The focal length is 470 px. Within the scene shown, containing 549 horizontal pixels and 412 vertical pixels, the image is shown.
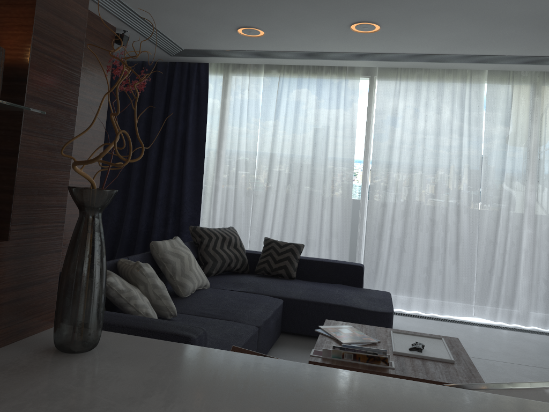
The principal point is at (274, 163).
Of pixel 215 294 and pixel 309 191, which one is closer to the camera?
pixel 215 294

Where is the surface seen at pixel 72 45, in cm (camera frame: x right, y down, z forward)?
(-48, -28, 112)

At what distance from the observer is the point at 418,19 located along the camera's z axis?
145 inches

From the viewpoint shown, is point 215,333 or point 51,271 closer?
point 51,271

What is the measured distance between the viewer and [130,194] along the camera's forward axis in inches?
220

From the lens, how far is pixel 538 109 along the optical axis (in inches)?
189

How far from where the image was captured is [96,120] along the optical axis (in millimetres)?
4306

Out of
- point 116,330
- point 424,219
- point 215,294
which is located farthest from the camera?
point 424,219

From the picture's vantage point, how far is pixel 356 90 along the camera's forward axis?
17.2 feet

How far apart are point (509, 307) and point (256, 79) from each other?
11.7 ft

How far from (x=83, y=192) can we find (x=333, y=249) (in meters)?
2.85

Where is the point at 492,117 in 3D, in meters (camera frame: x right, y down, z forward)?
(2.24, -0.47, 4.87)

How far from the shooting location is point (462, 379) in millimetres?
2179

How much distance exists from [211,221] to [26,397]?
4724 mm

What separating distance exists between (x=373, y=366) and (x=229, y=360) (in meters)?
1.47

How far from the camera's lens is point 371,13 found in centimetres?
365

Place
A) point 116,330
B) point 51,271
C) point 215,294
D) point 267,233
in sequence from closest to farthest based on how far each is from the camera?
point 51,271 → point 116,330 → point 215,294 → point 267,233

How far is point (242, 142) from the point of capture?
5.47 m

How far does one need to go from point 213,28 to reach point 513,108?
3.14 meters

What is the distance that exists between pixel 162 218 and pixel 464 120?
3505 mm

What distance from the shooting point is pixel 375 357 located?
227 cm

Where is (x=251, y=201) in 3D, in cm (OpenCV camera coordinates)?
(-26, 44, 539)

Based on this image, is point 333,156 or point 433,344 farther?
point 333,156
